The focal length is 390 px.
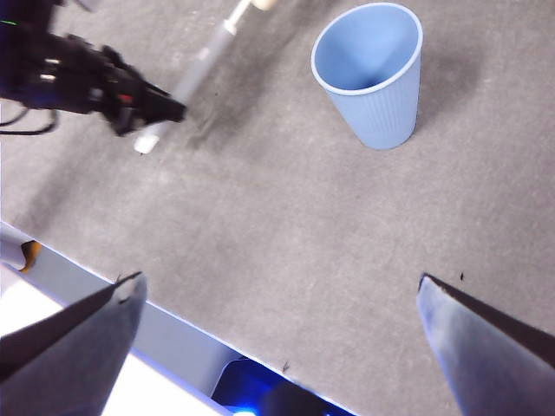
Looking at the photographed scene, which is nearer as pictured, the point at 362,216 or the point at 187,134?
the point at 362,216

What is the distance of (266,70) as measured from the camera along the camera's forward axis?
1.531 feet

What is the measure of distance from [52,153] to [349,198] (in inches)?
17.51

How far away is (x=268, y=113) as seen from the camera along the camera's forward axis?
442 millimetres

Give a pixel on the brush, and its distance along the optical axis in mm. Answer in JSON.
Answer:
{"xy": [195, 74], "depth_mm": 510}

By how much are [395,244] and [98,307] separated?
27.7cm

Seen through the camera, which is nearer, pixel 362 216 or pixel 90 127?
pixel 362 216

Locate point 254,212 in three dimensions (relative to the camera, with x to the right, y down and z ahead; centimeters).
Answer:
(-3.1, 0.6, 40.3)

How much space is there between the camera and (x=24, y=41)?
0.285 metres

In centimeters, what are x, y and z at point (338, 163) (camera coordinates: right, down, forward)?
(5.4, -4.3, 38.7)

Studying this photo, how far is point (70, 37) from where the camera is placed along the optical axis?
32.5cm

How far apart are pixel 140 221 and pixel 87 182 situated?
0.391ft

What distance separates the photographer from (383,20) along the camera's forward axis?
0.307 metres

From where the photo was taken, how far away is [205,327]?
378 millimetres

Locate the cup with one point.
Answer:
[372,83]

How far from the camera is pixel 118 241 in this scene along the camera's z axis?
0.458 metres

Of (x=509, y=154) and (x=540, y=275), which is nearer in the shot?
(x=540, y=275)

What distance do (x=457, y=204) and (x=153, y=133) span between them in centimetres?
34.1

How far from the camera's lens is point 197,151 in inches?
18.20
